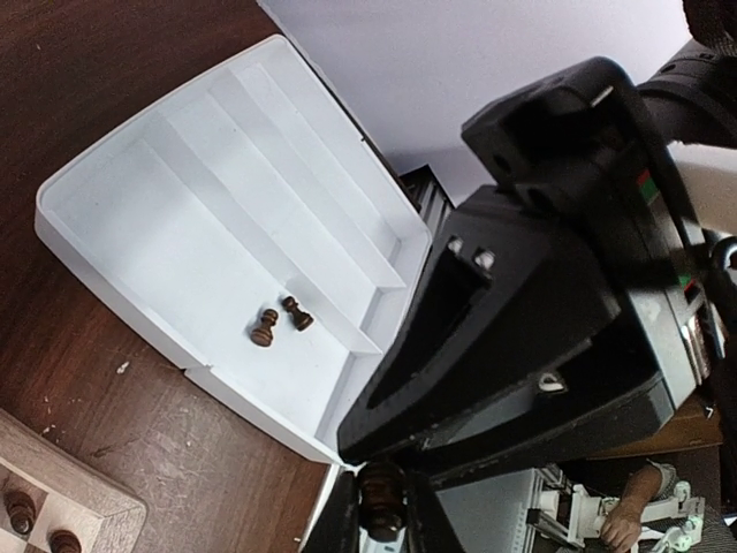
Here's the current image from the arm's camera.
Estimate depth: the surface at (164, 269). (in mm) It's roughly 226 mm from the lens.
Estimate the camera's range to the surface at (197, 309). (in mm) About 240 mm.
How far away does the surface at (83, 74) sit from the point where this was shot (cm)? The surface at (83, 74) sits about 19.1 cm away.
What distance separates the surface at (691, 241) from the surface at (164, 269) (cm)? Best guess: 26.2 cm.
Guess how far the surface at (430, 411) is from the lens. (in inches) Estimated at 3.3 in.
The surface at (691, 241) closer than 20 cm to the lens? yes
